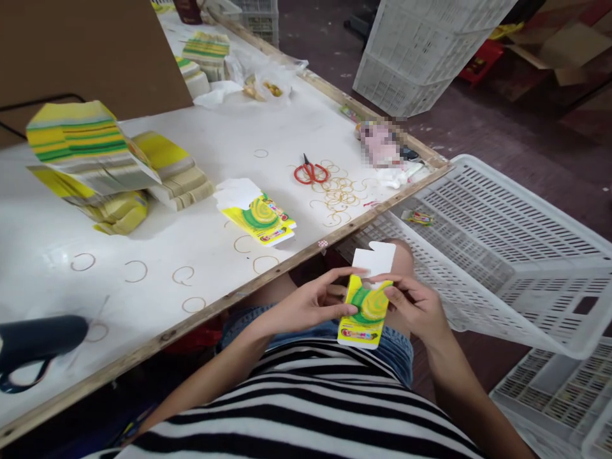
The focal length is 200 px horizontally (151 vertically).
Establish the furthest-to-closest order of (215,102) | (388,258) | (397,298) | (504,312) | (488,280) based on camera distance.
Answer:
1. (488,280)
2. (215,102)
3. (504,312)
4. (388,258)
5. (397,298)

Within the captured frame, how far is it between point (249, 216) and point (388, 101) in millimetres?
1748

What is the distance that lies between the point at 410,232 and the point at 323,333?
0.352m

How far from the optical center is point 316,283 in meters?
0.264

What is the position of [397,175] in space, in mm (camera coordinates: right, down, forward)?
(220, -169, 479)

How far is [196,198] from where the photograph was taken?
41.4 cm

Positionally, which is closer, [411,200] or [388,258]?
[388,258]

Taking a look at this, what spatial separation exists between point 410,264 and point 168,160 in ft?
1.899

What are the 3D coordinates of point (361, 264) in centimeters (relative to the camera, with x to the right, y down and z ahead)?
(8.0, 6.6, 28.7)

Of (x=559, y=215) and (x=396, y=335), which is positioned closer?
(x=396, y=335)

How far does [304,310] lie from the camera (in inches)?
9.65

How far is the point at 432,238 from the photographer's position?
0.800 meters

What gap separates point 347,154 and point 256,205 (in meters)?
0.317

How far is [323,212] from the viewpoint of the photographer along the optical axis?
43.5 centimetres

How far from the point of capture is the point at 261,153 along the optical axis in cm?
50.0

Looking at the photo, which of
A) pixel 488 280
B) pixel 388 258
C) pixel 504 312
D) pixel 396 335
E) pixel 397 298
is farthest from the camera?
pixel 488 280

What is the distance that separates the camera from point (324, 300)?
28.6cm

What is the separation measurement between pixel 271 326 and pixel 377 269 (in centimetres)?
16.8

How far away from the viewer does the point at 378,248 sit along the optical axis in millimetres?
285

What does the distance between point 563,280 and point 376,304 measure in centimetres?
80.6

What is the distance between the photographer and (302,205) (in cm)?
44.1

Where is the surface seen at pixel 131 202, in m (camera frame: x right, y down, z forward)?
(-0.299, -0.061, 0.364)

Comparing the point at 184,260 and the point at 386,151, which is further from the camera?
the point at 386,151
